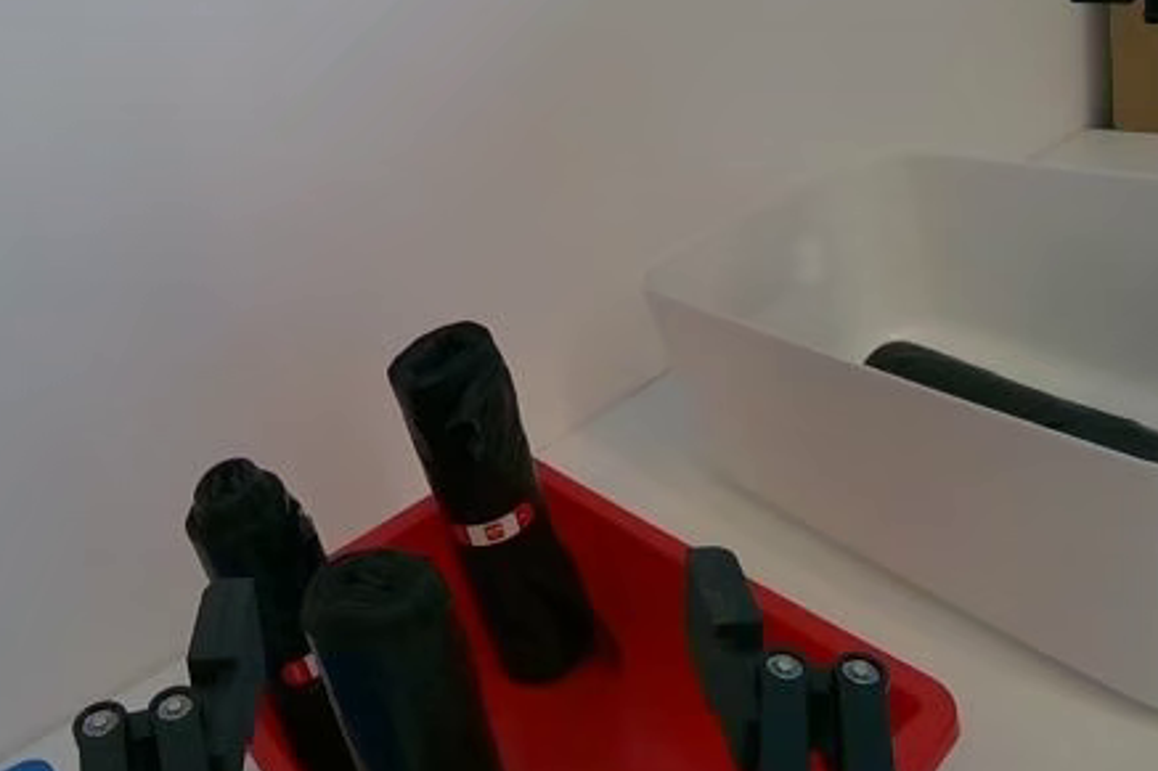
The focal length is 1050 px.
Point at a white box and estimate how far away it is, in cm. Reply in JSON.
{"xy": [1108, 290], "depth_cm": 50.4}
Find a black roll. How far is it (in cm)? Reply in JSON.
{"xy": [451, 377], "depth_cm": 39.5}
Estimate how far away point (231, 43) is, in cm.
49.9
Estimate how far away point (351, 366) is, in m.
0.562
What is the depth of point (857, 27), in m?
0.700
